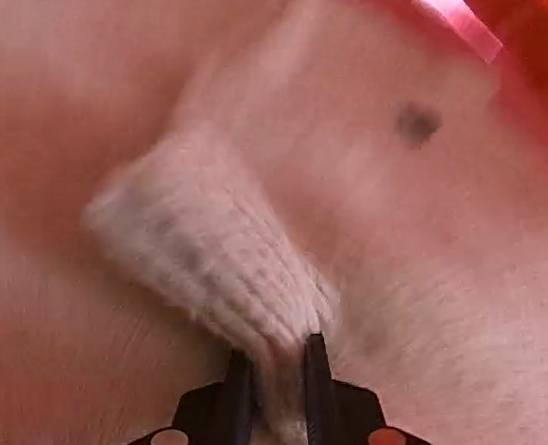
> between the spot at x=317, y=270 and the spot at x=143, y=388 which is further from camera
spot at x=317, y=270
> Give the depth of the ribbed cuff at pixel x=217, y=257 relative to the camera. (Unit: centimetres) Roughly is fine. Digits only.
12
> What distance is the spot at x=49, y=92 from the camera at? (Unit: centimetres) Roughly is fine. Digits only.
14
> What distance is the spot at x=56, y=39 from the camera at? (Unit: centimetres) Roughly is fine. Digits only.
15
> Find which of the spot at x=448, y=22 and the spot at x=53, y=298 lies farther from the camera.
spot at x=448, y=22
